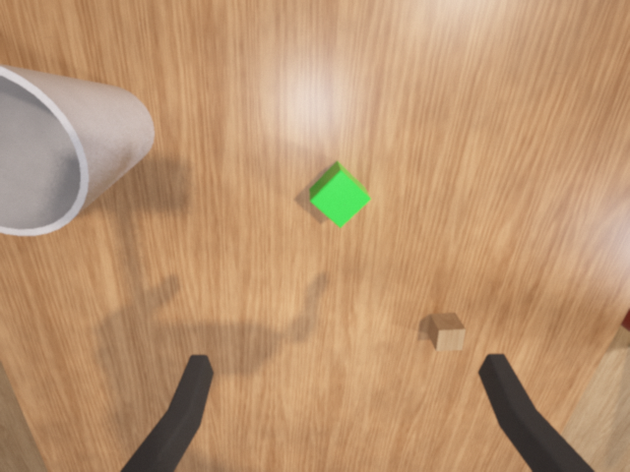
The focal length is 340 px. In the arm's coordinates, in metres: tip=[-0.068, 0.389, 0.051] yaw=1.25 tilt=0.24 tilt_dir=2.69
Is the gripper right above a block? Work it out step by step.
Block: pixel (339, 195)
Going straight down, the gripper lands at: (326, 228)
Error right in the image ≈ 0.007 m
Error up in the image ≈ 0.034 m
Image right, in the arm's axes = (cos(yaw), sin(yaw)) = (cos(1.25), sin(1.25)) = (0.315, 0.949)
Image up, in the arm's axes = (-sin(yaw), cos(yaw)) = (-0.949, 0.315)
Move = error right × image right + error up × image up = 0.007 × (0.315, 0.949) + 0.034 × (-0.949, 0.315) = (-0.030, 0.017) m
Target = tip + move = (-0.068, 0.389) + (-0.030, 0.017) = (-0.098, 0.406) m
Length of the move = √((-0.030)² + 0.017²) = 0.034 m
Lined up (within 0.02 m)? 0.034 ≥ 0.02, so no
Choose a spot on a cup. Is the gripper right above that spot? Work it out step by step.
Cup: pixel (49, 151)
Going straight down, the gripper lands at: (326, 228)
Error right in the image ≈ -0.158 m
Error up in the image ≈ 0.064 m
Image right, in the arm's axes = (cos(yaw), sin(yaw)) = (cos(1.25), sin(1.25)) = (0.315, 0.949)
Image up, in the arm's axes = (-sin(yaw), cos(yaw)) = (-0.949, 0.315)
Move = error right × image right + error up × image up = -0.158 × (0.315, 0.949) + 0.064 × (-0.949, 0.315) = (-0.111, -0.130) m
Target = tip + move = (-0.068, 0.389) + (-0.111, -0.130) = (-0.179, 0.259) m
Length of the move = √((-0.111)² + (-0.130)²) = 0.171 m
Lined up (within 0.02 m)? 0.171 ≥ 0.02, so no
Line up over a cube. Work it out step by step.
Cube: pixel (446, 331)
Going straight down, the gripper lands at: (326, 228)
Error right in the image ≈ 0.094 m
Error up in the image ≈ -0.083 m
Image right, in the arm's axes = (cos(yaw), sin(yaw)) = (cos(1.25), sin(1.25)) = (0.315, 0.949)
Image up, in the arm's axes = (-sin(yaw), cos(yaw)) = (-0.949, 0.315)
Move = error right × image right + error up × image up = 0.094 × (0.315, 0.949) + (-0.083) × (-0.949, 0.315) = (0.108, 0.063) m
Target = tip + move = (-0.068, 0.389) + (0.108, 0.063) = (0.040, 0.452) m
Length of the move = √(0.108² + 0.063²) = 0.125 m
Lined up already (within 0.02 m)? 0.125 ≥ 0.02, so no
